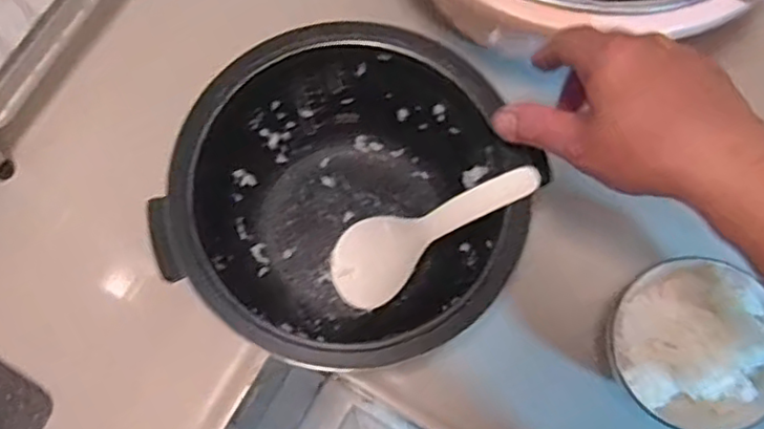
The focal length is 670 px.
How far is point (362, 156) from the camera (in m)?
0.436
